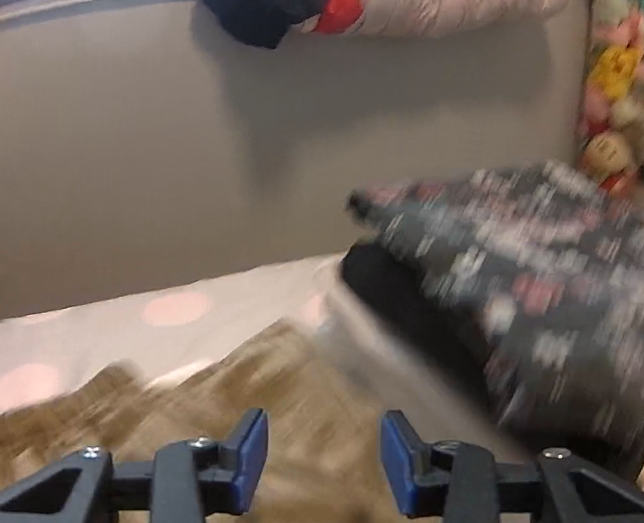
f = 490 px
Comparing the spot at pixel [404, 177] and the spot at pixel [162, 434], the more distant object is the spot at pixel [404, 177].
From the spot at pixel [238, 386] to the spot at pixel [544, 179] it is 30.0 cm.
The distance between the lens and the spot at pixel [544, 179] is 38.8 cm.
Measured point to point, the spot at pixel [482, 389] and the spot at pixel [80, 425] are 20.6 cm apart.
